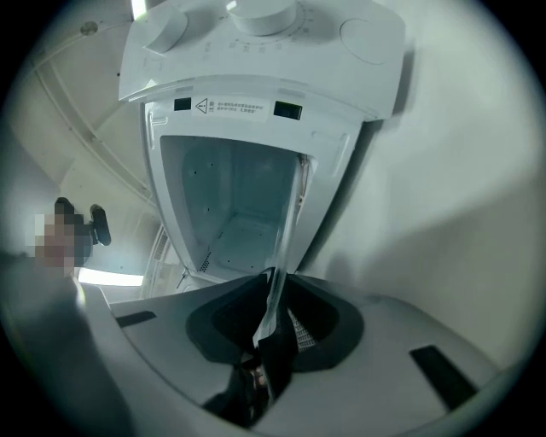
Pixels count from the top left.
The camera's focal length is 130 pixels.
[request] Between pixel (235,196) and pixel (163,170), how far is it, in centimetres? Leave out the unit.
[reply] 29.4
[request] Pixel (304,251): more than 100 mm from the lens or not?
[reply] Yes.
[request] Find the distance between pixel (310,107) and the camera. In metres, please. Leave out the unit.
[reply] 0.082
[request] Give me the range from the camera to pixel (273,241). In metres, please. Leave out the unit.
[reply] 0.397
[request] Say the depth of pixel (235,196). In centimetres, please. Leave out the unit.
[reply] 41.7
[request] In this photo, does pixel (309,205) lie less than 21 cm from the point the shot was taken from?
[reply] Yes.
